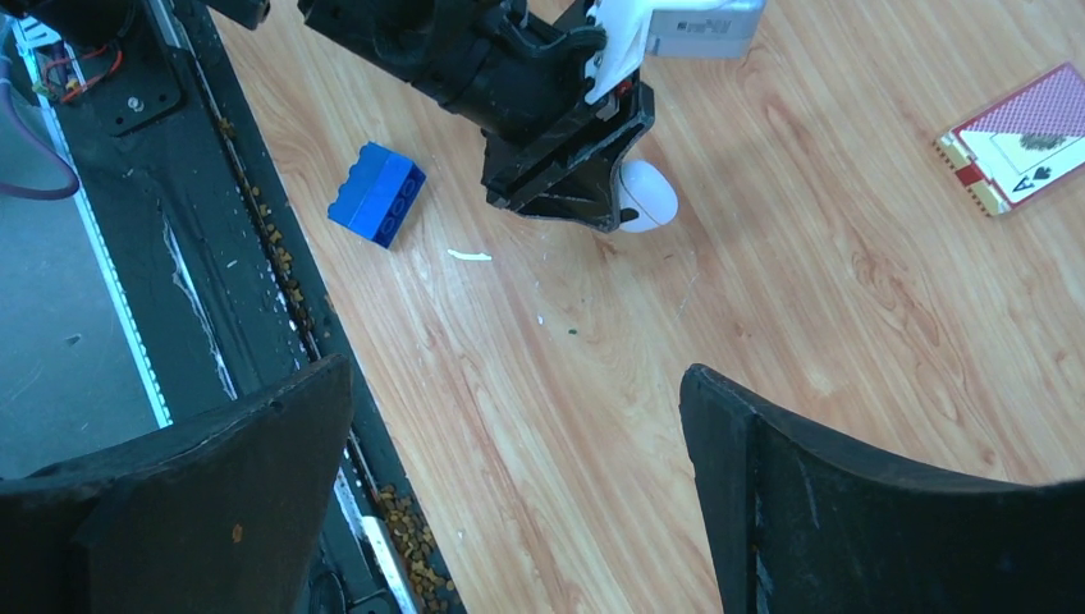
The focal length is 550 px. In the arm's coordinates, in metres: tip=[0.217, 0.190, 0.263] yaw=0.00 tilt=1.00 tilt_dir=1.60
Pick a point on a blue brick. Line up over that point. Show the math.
Blue brick: at (385, 178)
Going straight down, the gripper lands at: (552, 370)
Gap right in the image: about -0.115 m
Gap up in the image: about 0.136 m
Image right, in the arm's axes = (cos(yaw), sin(yaw)) = (cos(0.00), sin(0.00)) = (1.000, 0.000)
Image up, in the arm's axes = (-sin(yaw), cos(yaw)) = (0.000, 1.000)
Move = gap right * image right + gap up * image up = -0.115 * (1.000, 0.000) + 0.136 * (0.000, 1.000) = (-0.115, 0.136) m
Target = tip + move = (0.217, 0.190) + (-0.115, 0.136) = (0.102, 0.326) m
Distance to move = sqrt((-0.115)^2 + 0.136^2) = 0.178 m
Lined up before moving (within 0.02 m)? 0.178 >= 0.02, so no
